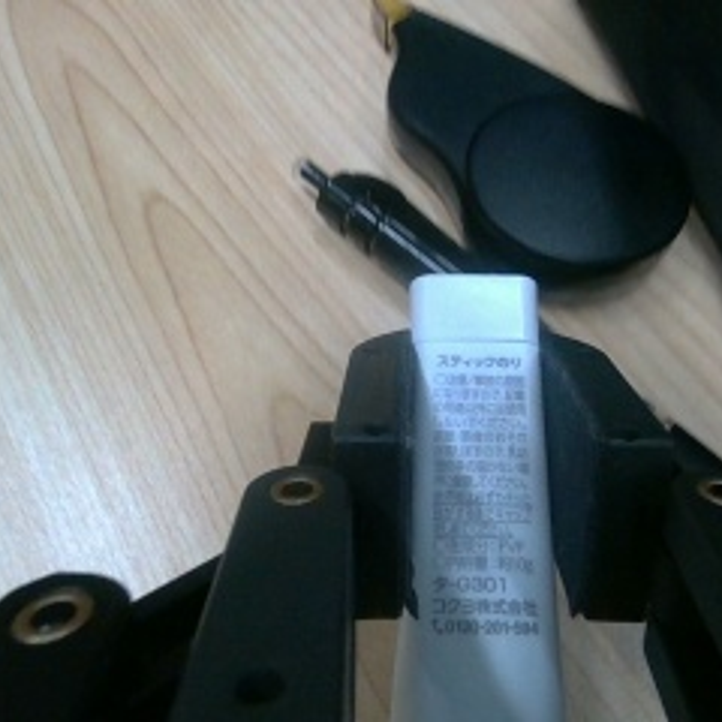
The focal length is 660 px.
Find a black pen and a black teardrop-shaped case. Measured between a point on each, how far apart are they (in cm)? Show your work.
Black pen: pixel (368, 209), depth ≈ 14.1 cm
Black teardrop-shaped case: pixel (558, 172), depth ≈ 14.0 cm
Difference in the image plane ≈ 4.1 cm
Depth difference = 14.1 − 14.0 = 0.1 cm
Total distance = √(difference in the image plane² + depth difference²) = √(4.1² + 0.1²) = 4.1 cm
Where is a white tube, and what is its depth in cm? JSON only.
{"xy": [476, 654], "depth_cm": 8.3}
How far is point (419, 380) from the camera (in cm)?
9.8
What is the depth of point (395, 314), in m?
0.140
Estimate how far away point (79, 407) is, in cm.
12.7
